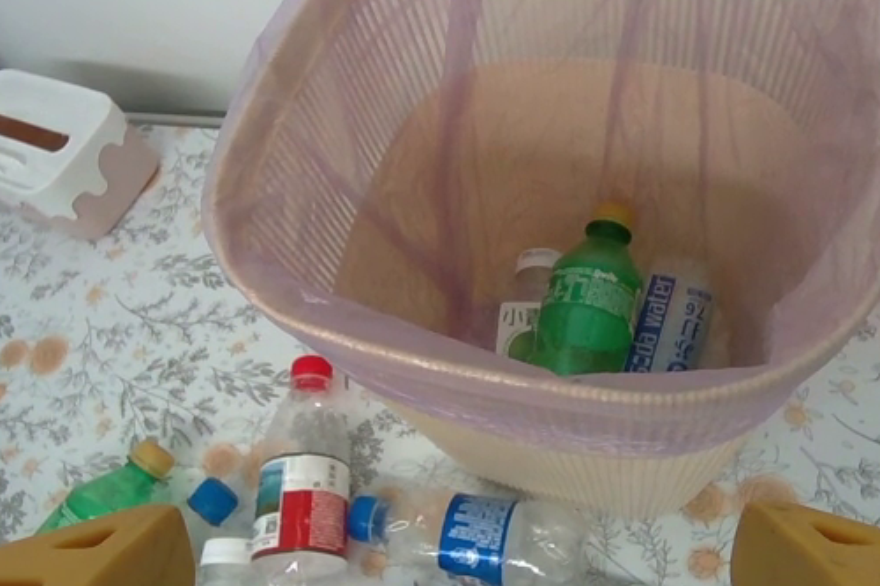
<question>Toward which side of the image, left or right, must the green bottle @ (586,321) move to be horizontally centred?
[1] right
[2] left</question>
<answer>2</answer>
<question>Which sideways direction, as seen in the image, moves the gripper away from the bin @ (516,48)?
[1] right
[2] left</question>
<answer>2</answer>
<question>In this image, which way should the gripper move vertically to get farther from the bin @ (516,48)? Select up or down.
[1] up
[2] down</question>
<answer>2</answer>
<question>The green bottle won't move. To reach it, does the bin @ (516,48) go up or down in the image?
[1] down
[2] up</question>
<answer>1</answer>
